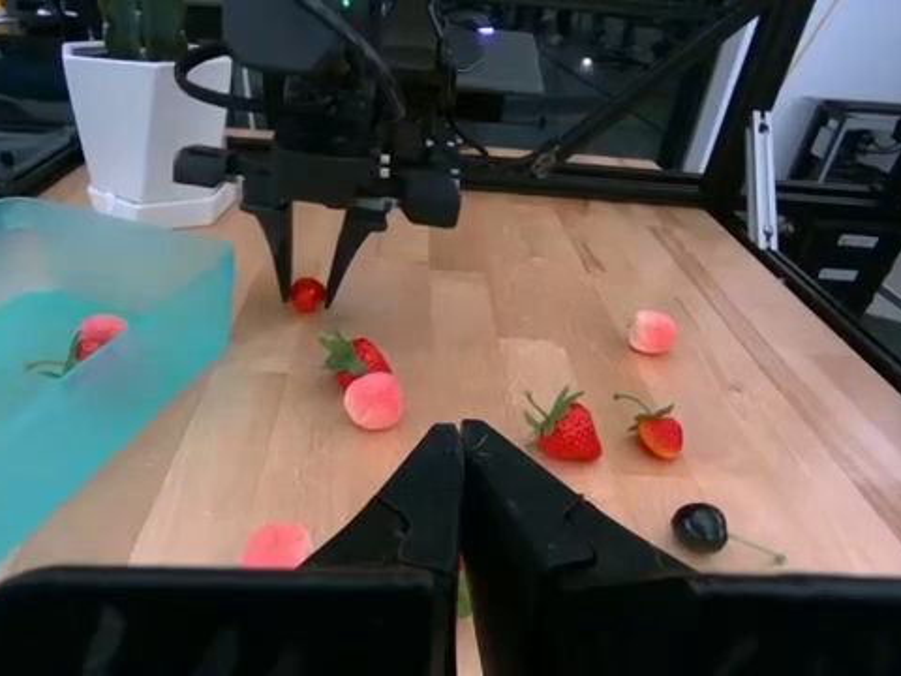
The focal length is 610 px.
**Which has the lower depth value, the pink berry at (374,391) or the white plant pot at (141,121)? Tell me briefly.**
Pretty sure it's the pink berry.

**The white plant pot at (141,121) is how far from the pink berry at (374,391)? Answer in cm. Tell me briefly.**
~31.8 cm

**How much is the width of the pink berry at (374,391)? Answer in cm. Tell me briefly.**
Around 3.3 cm across.

